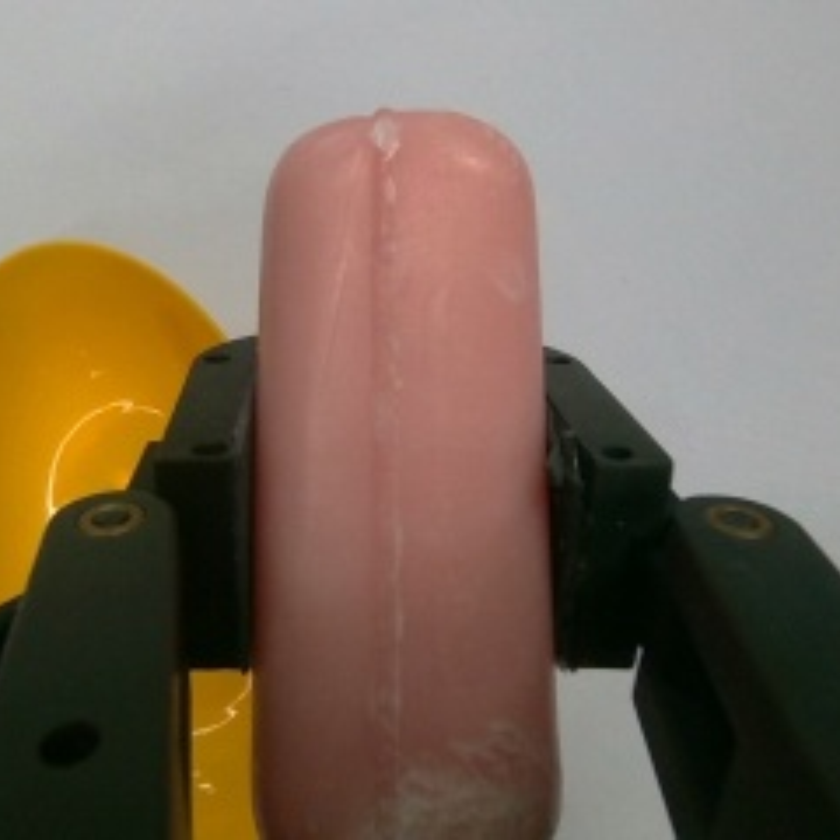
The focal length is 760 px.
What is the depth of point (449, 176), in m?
0.09
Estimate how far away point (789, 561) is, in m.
0.07
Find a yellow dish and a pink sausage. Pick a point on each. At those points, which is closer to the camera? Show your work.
Yellow dish: pixel (71, 341), depth: about 16.4 cm
Pink sausage: pixel (400, 502), depth: about 8.0 cm
Compare the depths: 8.0 < 16.4
Closer to the camera: pink sausage
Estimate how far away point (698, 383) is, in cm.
21.3
